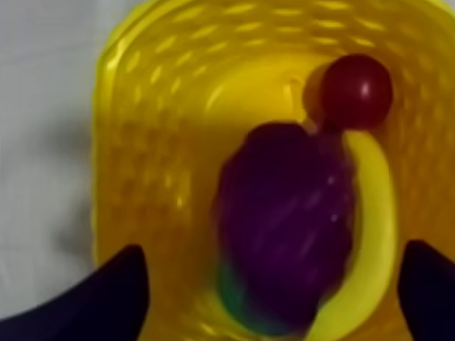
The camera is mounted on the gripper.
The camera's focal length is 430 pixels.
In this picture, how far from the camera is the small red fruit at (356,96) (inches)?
Approximately 10.3 in.

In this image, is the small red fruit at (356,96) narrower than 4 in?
Yep.

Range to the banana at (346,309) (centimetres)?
Approximately 25.6 cm.

